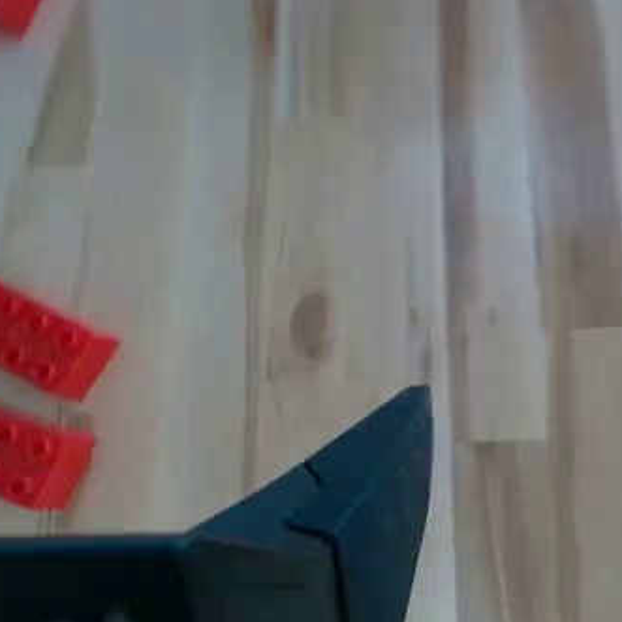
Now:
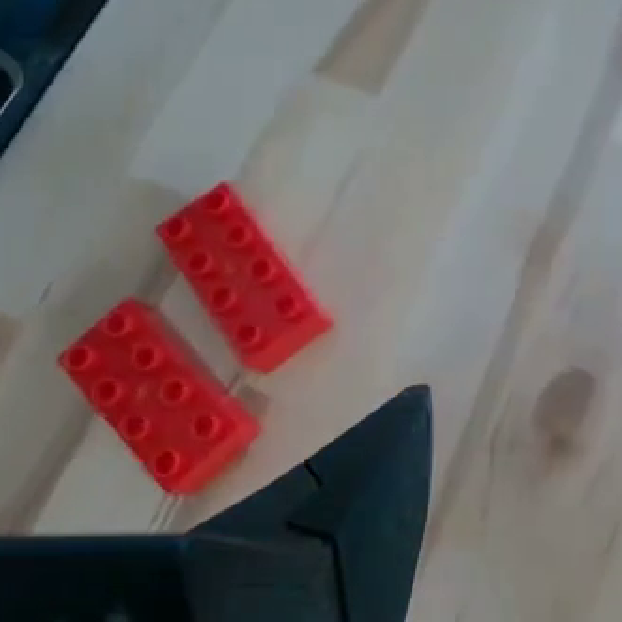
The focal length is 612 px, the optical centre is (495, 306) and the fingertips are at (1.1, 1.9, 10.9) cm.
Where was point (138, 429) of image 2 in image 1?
out of view
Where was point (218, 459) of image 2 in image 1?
[67, 470]
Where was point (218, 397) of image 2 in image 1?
[44, 427]
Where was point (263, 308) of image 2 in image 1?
[49, 350]
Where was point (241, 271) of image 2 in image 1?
[22, 332]
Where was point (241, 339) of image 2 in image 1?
[42, 379]
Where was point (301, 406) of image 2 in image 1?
[121, 410]
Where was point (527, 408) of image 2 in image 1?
[284, 336]
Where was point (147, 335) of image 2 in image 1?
out of view
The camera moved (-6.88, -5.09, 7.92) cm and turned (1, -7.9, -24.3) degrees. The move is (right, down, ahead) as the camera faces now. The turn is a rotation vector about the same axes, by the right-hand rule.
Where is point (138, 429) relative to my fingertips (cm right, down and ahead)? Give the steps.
Same point in image 1: out of view, so can't triangulate
Depth by eye ~ 19.6 cm
Right of the camera ~ -11.6 cm
Down from the camera ~ 4.0 cm
Offset = (right, down, depth) - fingertips = (-11.6, 4.0, 19.6) - (1.1, 1.9, 10.9) = (-12.7, 2.1, 8.7) cm
If I closed now, would that point be between the fingertips? no
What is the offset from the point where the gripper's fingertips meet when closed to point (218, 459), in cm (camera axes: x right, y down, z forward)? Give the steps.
Same point in image 1: (67, 470)
Lens distortion: small
Corrected for the turn = (67, 470) rotated by (-1, 7.9, 24.3) degrees = (152, 308)
Parallax in y = 308 - 459 = -151 px
Pixels from centre = 308 - 306 = 2 px
Depth = (focal length * move down - pixels from centre * move ahead) / parallax = (612 * (-5.09) - 2 * 7.92) / (-151) = (-3115.08 - 15.84) / (-151) = -3130.92 / (-151) = 20.7 cm
Right of the camera = (x - centre x) * depth / focal length = (218 - 495) * 20.7 / 612 = -9.4 cm
Down from the camera = (y - centre y) * depth / focal length = (459 - 306) * 20.7 / 612 = 5.2 cm
Offset = (right, down, depth) - fingertips = (-9.4, 5.2, 20.7) - (1.1, 1.9, 10.9) = (-10.5, 3.3, 9.8) cm
If I closed now, would that point be between the fingertips? no
